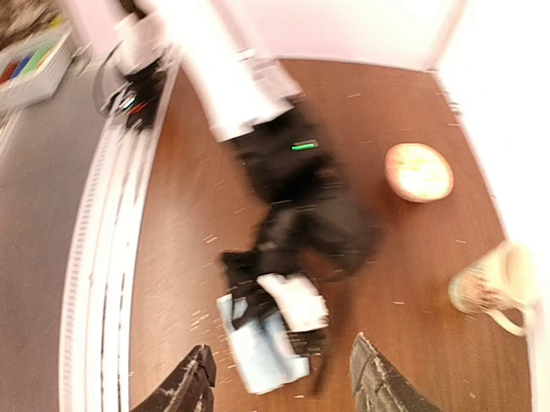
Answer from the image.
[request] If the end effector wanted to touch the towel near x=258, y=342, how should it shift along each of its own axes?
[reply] left by 3.0 cm; down by 21.9 cm; forward by 18.8 cm
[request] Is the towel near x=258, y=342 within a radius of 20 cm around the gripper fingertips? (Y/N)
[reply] N
